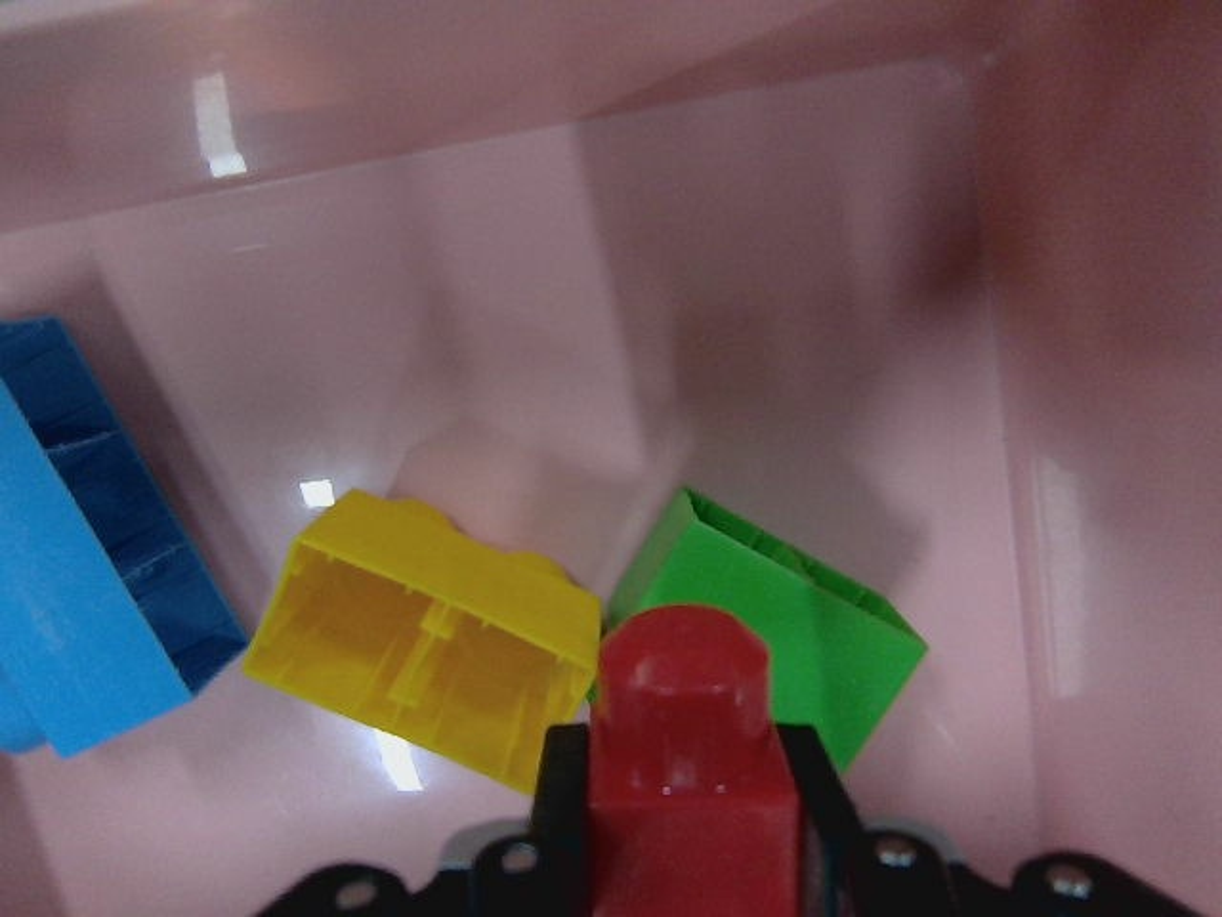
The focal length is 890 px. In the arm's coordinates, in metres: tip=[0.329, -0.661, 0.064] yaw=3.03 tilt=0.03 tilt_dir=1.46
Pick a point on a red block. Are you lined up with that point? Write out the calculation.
Red block: at (694, 797)
Spot straight below the gripper: (680, 778)
Gap right in the picture ≈ 0.001 m
Gap up in the picture ≈ 0.013 m (as if seen from straight overhead; perspective puts the point's pixel below the landing spot)
Picture right, in the arm's axes = (cos(yaw), sin(yaw)) = (cos(3.03), sin(3.03)) = (-0.994, 0.111)
Picture up, in the arm's axes = (-sin(yaw), cos(yaw)) = (-0.111, -0.994)
Move = gap right × picture right + gap up × picture up = 0.001 × (-0.994, 0.111) + 0.013 × (-0.111, -0.994) = (-0.002, -0.013) m
Goal = tip + move = (0.329, -0.661) + (-0.002, -0.013) = (0.327, -0.674) m
Distance to move = √((-0.002)² + (-0.013)²) = 0.013 m
Lined up (within 0.02 m)? 0.013 < 0.02, so yes
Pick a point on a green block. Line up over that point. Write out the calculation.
Green block: at (846, 650)
Spot straight below the gripper: (680, 778)
Gap right in the picture ≈ 0.039 m
Gap up in the picture ≈ 0.009 m
Picture right, in the arm's axes = (cos(yaw), sin(yaw)) = (cos(3.03), sin(3.03)) = (-0.994, 0.111)
Picture up, in the arm's axes = (-sin(yaw), cos(yaw)) = (-0.111, -0.994)
Move = gap right × picture right + gap up × picture up = 0.039 × (-0.994, 0.111) + 0.009 × (-0.111, -0.994) = (-0.040, -0.005) m
Goal = tip + move = (0.329, -0.661) + (-0.040, -0.005) = (0.289, -0.666) m
Distance to move = √((-0.040)² + (-0.005)²) = 0.040 m
Lined up before the move (within 0.02 m)? 0.040 ≥ 0.02, so no
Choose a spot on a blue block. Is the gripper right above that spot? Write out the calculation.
Blue block: at (117, 621)
Spot straight below the gripper: (680, 778)
Gap right in the picture ≈ -0.116 m
Gap up in the picture ≈ 0.021 m
Picture right, in the arm's axes = (cos(yaw), sin(yaw)) = (cos(3.03), sin(3.03)) = (-0.994, 0.111)
Picture up, in the arm's axes = (-sin(yaw), cos(yaw)) = (-0.111, -0.994)
Move = gap right × picture right + gap up × picture up = -0.116 × (-0.994, 0.111) + 0.021 × (-0.111, -0.994) = (0.113, -0.034) m
Goal = tip + move = (0.329, -0.661) + (0.113, -0.034) = (0.442, -0.695) m
Distance to move = √(0.113² + (-0.034)²) = 0.118 m
Lined up (within 0.02 m)? 0.118 ≥ 0.02, so no
